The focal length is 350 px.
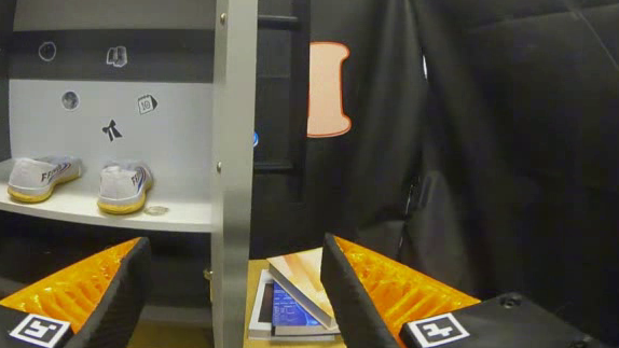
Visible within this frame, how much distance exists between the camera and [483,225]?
0.833m

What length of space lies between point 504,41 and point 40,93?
3.377ft

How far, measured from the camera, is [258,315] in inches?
24.83

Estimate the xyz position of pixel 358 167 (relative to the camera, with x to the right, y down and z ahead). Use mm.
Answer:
(150, -18, 1050)

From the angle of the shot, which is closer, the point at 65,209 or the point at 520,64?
the point at 65,209

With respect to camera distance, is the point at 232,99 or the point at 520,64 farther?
the point at 520,64

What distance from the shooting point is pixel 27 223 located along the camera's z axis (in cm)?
60.8

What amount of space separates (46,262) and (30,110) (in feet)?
1.215

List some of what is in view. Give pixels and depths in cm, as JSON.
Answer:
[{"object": "cabinet shelf", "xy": [184, 219], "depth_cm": 45.1}]

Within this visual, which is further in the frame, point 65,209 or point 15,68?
point 15,68

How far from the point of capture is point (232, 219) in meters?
0.172

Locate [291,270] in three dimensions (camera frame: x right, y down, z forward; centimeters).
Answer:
(-2.8, 23.2, 69.8)

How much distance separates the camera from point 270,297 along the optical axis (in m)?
0.683

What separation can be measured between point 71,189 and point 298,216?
0.662 metres

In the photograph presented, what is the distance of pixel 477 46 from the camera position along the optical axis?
0.728 metres

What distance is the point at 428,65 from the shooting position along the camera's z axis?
0.944 meters

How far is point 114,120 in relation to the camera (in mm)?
608

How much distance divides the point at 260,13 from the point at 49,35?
566 mm
